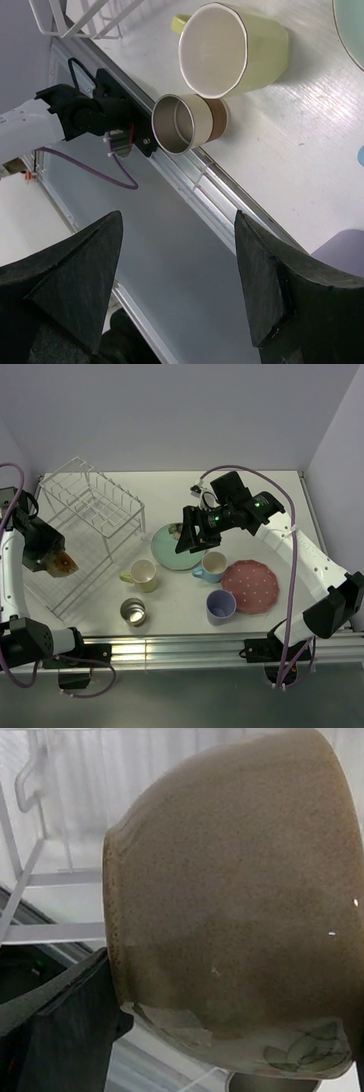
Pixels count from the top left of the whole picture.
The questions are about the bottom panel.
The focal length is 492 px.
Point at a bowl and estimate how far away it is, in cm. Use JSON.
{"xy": [239, 885], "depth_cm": 11.6}
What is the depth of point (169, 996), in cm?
12.3
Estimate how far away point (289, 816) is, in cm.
11.7
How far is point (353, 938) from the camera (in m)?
0.114
